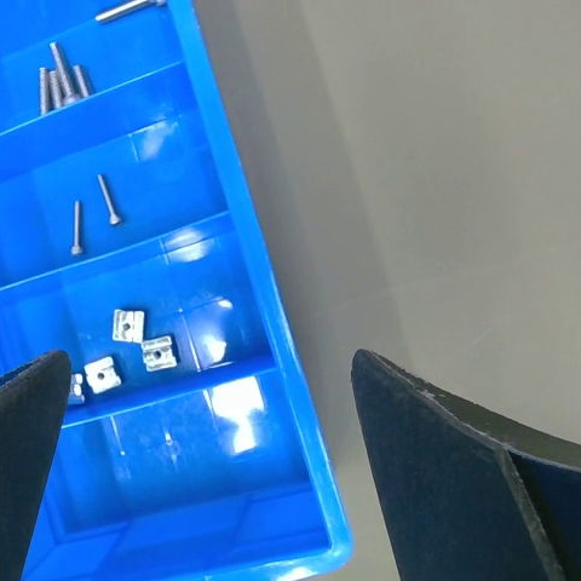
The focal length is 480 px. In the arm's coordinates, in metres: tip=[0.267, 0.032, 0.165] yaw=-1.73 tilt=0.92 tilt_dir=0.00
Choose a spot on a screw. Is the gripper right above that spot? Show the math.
Screw: pixel (115, 218)
Going straight down, the gripper lands at: (259, 335)
Offset right in the image ≈ -0.092 m
Offset up in the image ≈ 0.073 m
Image right, in the arm's axes = (cos(yaw), sin(yaw)) = (cos(-1.73), sin(-1.73)) = (-0.159, -0.987)
Image up, in the arm's axes = (-sin(yaw), cos(yaw)) = (0.987, -0.159)
Move = offset right × image right + offset up × image up = -0.092 × (-0.159, -0.987) + 0.073 × (0.987, -0.159) = (0.087, 0.079) m
New position = tip + move = (0.267, 0.032) + (0.087, 0.079) = (0.354, 0.111) m
Distance to move = √(0.087² + 0.079²) = 0.118 m
Lined up (within 0.02 m)? 0.118 ≥ 0.02, so no
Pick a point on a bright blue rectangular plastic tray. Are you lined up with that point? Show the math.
Bright blue rectangular plastic tray: pixel (190, 475)
Going straight down, the gripper lands at: (259, 335)
Offset right in the image ≈ -0.044 m
Offset up in the image ≈ -0.091 m
Image right, in the arm's axes = (cos(yaw), sin(yaw)) = (cos(-1.73), sin(-1.73)) = (-0.159, -0.987)
Image up, in the arm's axes = (-sin(yaw), cos(yaw)) = (0.987, -0.159)
Move = offset right × image right + offset up × image up = -0.044 × (-0.159, -0.987) + (-0.091) × (0.987, -0.159) = (-0.083, 0.058) m
New position = tip + move = (0.267, 0.032) + (-0.083, 0.058) = (0.184, 0.090) m
Distance to move = √((-0.083)² + 0.058²) = 0.101 m
Lined up (within 0.02 m)? 0.101 ≥ 0.02, so no
